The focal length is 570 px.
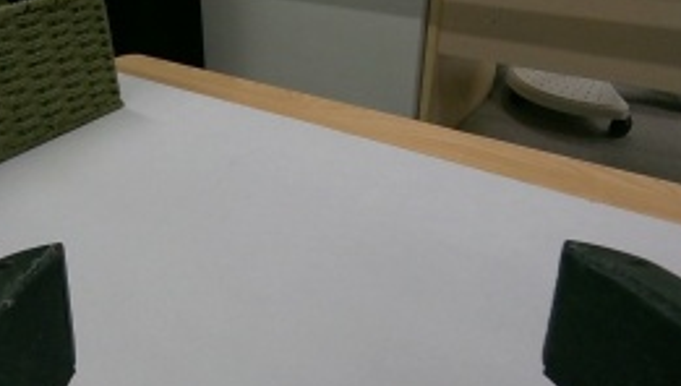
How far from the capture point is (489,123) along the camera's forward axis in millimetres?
1897

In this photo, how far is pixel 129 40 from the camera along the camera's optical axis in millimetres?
1360

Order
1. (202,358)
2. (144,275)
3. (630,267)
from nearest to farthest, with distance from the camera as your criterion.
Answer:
1. (630,267)
2. (202,358)
3. (144,275)

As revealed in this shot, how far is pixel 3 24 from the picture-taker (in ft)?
1.403

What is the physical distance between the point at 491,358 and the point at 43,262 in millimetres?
255

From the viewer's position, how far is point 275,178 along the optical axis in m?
0.438

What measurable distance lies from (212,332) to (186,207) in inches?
5.12

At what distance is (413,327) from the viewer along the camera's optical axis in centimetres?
31.0

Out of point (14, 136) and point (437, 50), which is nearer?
point (14, 136)

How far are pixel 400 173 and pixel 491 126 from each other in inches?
59.44

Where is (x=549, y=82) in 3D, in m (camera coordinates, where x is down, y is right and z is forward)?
(-0.339, 0.637, 1.894)

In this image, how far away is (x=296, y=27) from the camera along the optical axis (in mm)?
1666

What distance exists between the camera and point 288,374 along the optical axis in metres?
0.278

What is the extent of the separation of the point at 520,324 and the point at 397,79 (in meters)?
1.345

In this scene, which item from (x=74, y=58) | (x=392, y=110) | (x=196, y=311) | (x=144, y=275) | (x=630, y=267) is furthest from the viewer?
(x=392, y=110)

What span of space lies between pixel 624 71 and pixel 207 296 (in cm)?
128.4

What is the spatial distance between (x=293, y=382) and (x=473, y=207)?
0.637 feet

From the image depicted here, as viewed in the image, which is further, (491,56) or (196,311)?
(491,56)

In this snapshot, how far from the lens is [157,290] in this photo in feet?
1.072

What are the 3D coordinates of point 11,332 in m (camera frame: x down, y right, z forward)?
(0.018, -0.043, 0.069)

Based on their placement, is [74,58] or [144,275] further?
[74,58]

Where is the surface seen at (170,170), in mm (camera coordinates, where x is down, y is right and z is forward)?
(-18, -137, 447)

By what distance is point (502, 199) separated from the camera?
0.417 m
